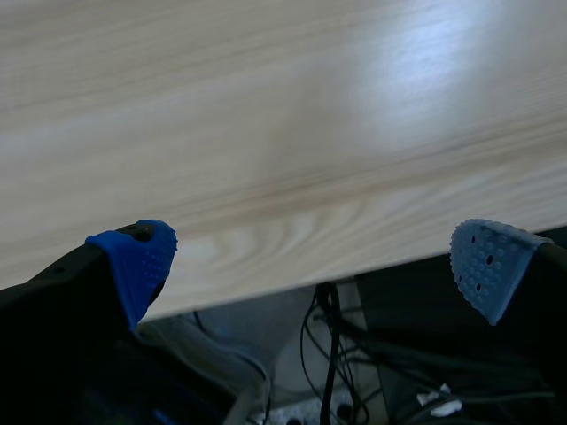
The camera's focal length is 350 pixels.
**How far from the camera would you say the spot at (x=425, y=218) is?
A: 10.1 cm
B: 5.8 cm
C: 17.5 cm**
C

**closer one? the spot at (x=122, y=402) / the spot at (x=524, y=140)
A: the spot at (x=122, y=402)
B: the spot at (x=524, y=140)**
B

**How far from the camera would you say the spot at (x=406, y=109) is?
A: 18.1 cm
B: 39.6 cm**
A

**What's the range from the camera to the spot at (x=529, y=81)?
A: 33.9 cm
B: 17.6 cm
C: 9.1 cm**
B

**depth from camera for the spot at (x=368, y=177)
A: 39.2 cm
B: 8.3 cm
C: 85.1 cm
D: 18.0 cm**
D

**For this image, determine the depth of the spot at (x=219, y=212).
A: 9.6 cm
B: 18.7 cm**
B

**What distance is there between the spot at (x=524, y=140) and the spot at (x=425, y=218)?
A: 6.3 cm
B: 21.3 cm
C: 3.5 cm
D: 11.6 cm**
A

**Measure how far the spot at (x=368, y=177) and the spot at (x=219, y=212) are from each other.
A: 16.0 cm
B: 32.0 cm
C: 8.0 cm
D: 4.0 cm**
C

